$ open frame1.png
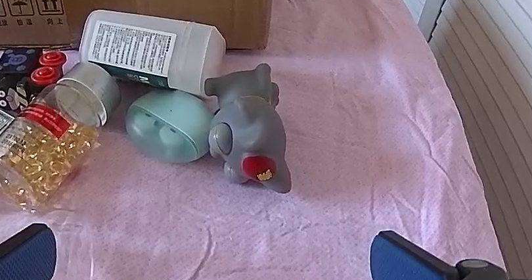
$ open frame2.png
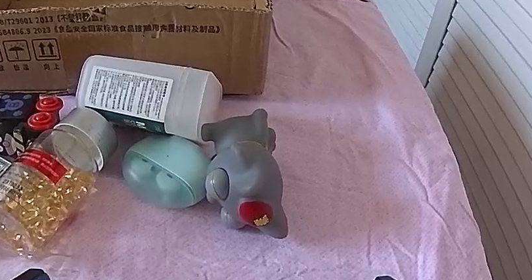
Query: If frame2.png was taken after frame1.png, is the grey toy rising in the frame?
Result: No
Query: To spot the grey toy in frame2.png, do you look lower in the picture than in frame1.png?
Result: Yes
